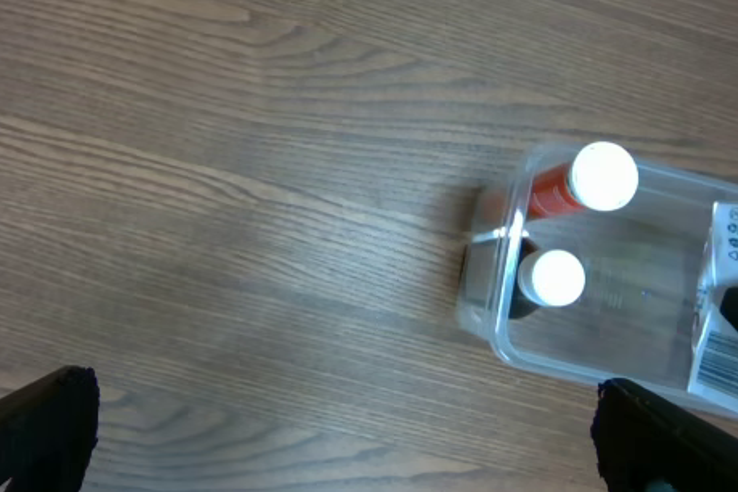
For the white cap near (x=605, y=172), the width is 34 mm.
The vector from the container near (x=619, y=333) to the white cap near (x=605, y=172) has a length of 198 mm.
